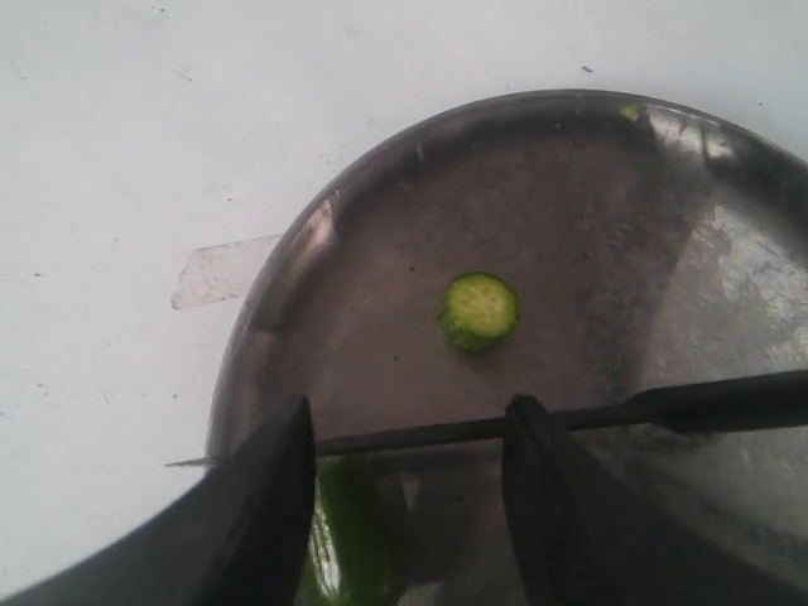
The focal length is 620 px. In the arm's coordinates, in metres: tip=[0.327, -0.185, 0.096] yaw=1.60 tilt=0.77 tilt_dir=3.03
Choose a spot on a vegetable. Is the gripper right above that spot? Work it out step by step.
Vegetable: pixel (347, 537)
Going straight down, the gripper lands at: (376, 475)
Error right in the image ≈ -0.008 m
Error up in the image ≈ -0.017 m
Image right, in the arm's axes = (cos(yaw), sin(yaw)) = (cos(1.60), sin(1.60)) = (-0.029, 1.000)
Image up, in the arm's axes = (-sin(yaw), cos(yaw)) = (-1.000, -0.029)
Move = error right × image right + error up × image up = -0.008 × (-0.029, 1.000) + (-0.017) × (-1.000, -0.029) = (0.017, -0.008) m
Goal = tip + move = (0.327, -0.185) + (0.017, -0.008) = (0.344, -0.193) m
Length of the move = √(0.017² + (-0.008)²) = 0.019 m
Lined up (within 0.02 m)? 0.019 < 0.02, so yes
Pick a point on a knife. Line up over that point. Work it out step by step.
Knife: pixel (462, 433)
Going straight down, the gripper lands at: (376, 475)
Error right in the image ≈ 0.027 m
Error up in the image ≈ 0.013 m
Image right, in the arm's axes = (cos(yaw), sin(yaw)) = (cos(1.60), sin(1.60)) = (-0.029, 1.000)
Image up, in the arm's axes = (-sin(yaw), cos(yaw)) = (-1.000, -0.029)
Move = error right × image right + error up × image up = 0.027 × (-0.029, 1.000) + 0.013 × (-1.000, -0.029) = (-0.014, 0.027) m
Goal = tip + move = (0.327, -0.185) + (-0.014, 0.027) = (0.313, -0.158) m
Length of the move = √((-0.014)² + 0.027²) = 0.030 m
Already lined up (within 0.02 m)? 0.030 ≥ 0.02, so no
